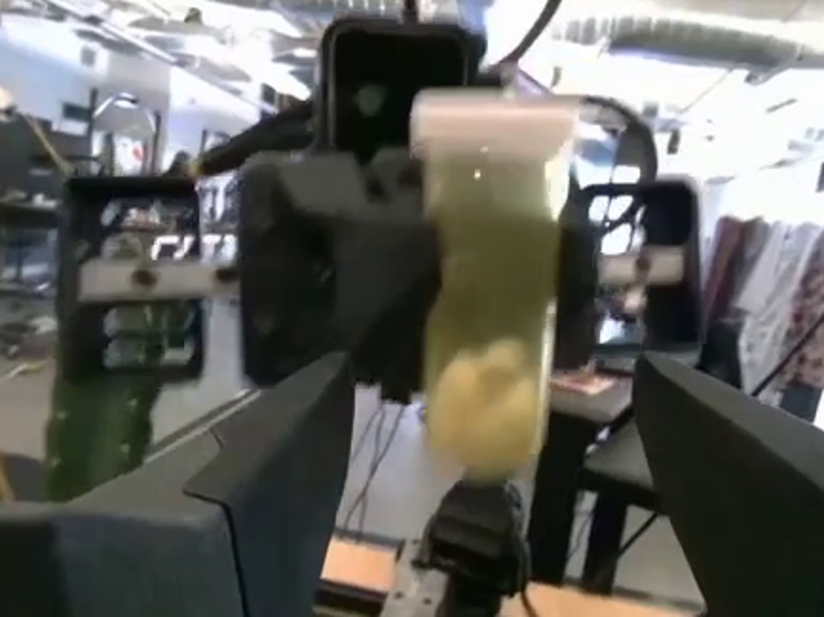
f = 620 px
On the wrist cam picture, the yellowish bottle is away from where the fingers aim, vertically, by 43 mm up.
